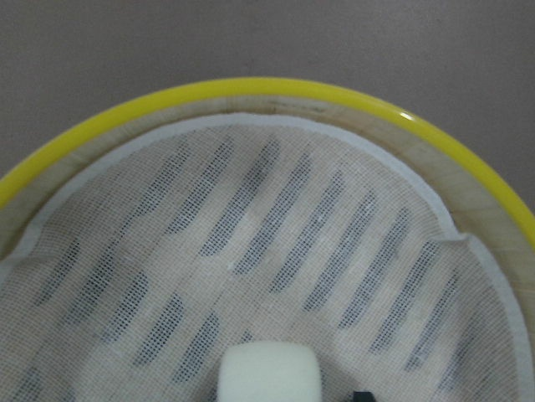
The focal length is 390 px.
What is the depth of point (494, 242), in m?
0.153
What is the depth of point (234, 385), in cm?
12.4
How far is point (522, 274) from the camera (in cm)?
14.8
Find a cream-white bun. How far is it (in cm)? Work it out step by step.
Location: (269, 373)
Edges: (219, 371), (320, 371)
Apparent span = 320 - 219 = 101 px
Actual span ≈ 3.3 cm
Distance from the camera = focal length · actual span / apparent span = 390 · 3.3 / 101 = 12.7 cm
